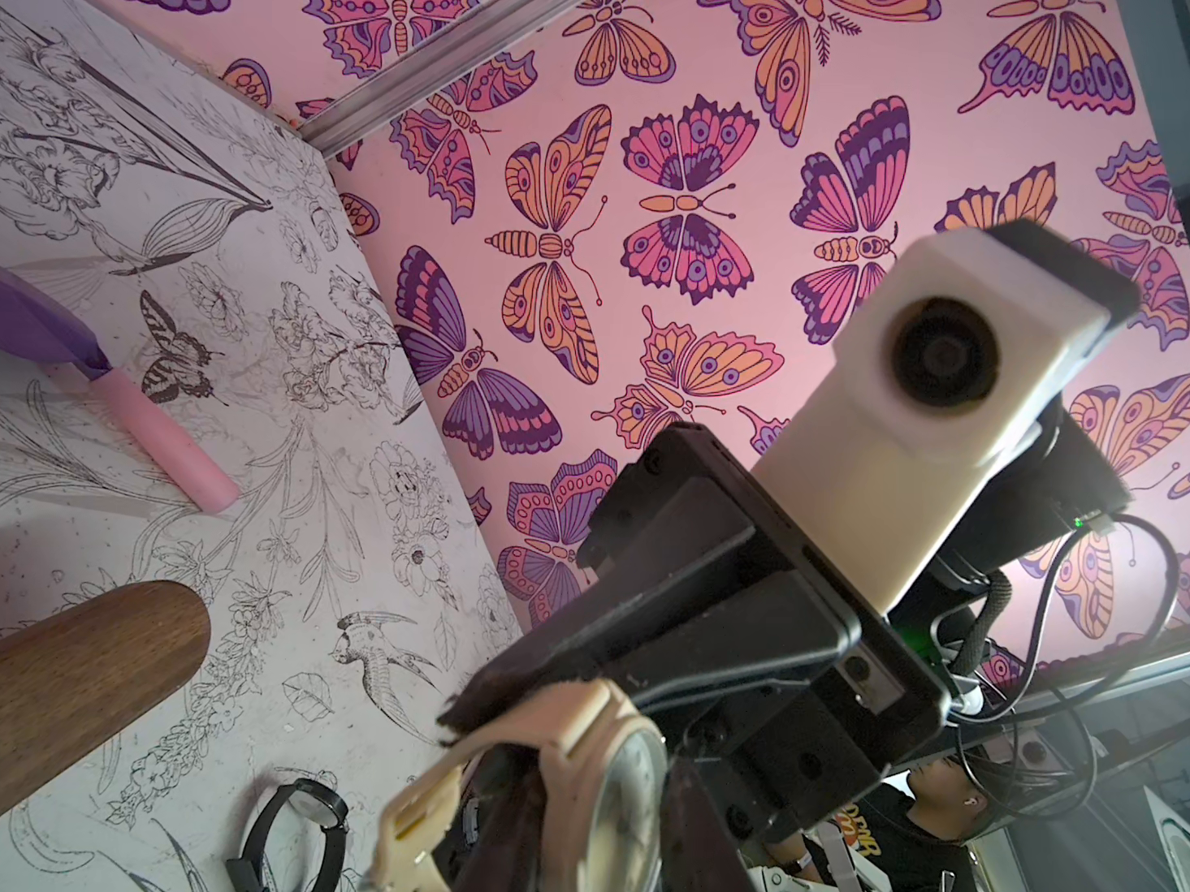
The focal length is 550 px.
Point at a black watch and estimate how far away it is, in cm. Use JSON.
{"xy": [313, 799], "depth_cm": 36.5}
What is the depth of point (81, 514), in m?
0.310
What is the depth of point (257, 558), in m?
0.410
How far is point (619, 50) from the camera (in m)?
0.697
